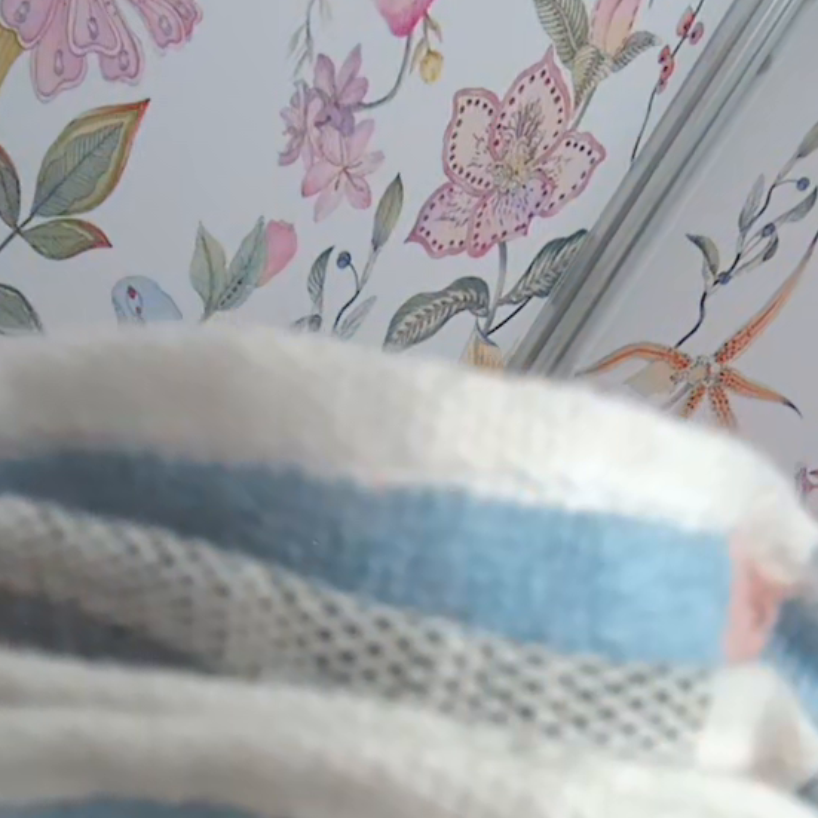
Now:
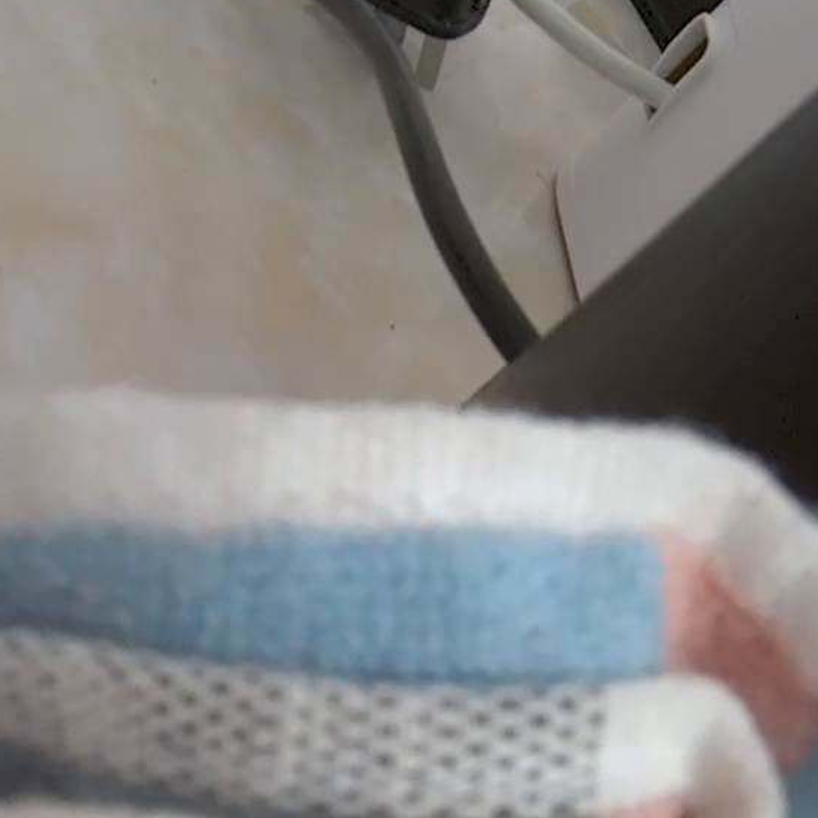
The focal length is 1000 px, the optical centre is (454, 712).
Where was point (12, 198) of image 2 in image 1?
out of view
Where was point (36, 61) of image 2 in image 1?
out of view
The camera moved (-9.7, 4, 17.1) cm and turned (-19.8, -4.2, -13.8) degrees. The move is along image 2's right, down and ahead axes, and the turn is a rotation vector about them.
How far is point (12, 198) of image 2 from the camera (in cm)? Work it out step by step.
In image 1: out of view, so can't triangulate
Estimated depth ≈ 17.3 cm
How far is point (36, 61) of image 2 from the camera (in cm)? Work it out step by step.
In image 1: out of view, so can't triangulate
Estimated depth ≈ 18.7 cm
